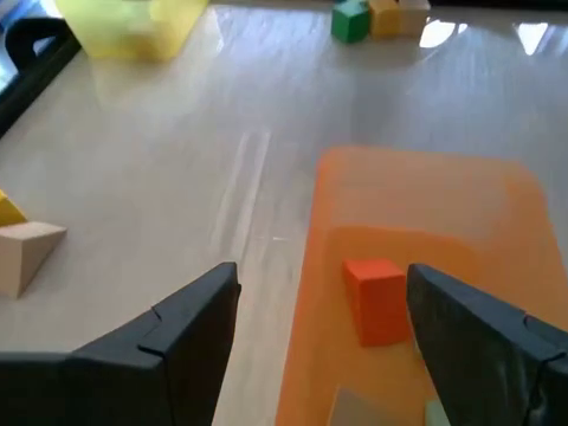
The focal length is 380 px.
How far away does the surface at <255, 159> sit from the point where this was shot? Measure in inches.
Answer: 13.0 inches.
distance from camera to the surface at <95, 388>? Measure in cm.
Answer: 4.2 centimeters.
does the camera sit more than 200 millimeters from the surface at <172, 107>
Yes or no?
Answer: Yes.
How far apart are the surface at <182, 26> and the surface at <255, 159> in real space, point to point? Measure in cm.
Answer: 21.2 centimeters.
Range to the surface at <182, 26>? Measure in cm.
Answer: 43.0 centimeters.
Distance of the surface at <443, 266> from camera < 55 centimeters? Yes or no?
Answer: Yes.
